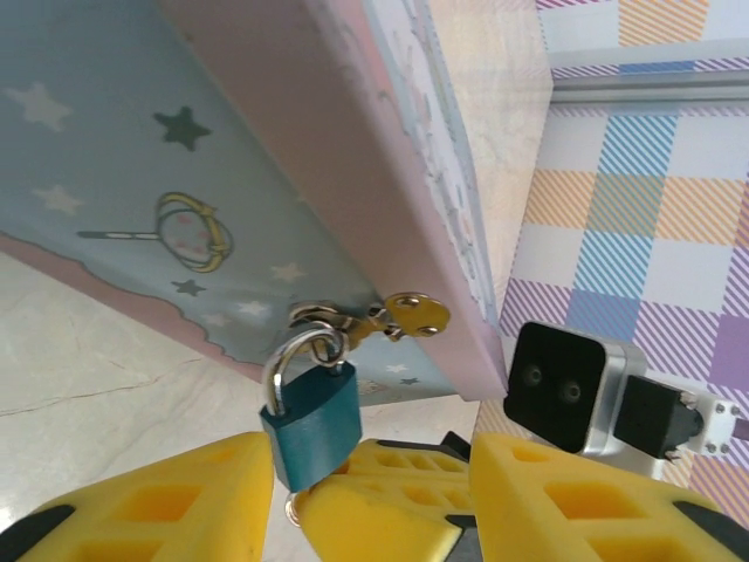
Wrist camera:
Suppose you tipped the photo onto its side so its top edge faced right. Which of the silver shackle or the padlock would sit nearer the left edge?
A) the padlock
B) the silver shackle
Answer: A)
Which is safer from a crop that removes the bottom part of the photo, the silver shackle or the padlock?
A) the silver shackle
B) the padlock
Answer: A)
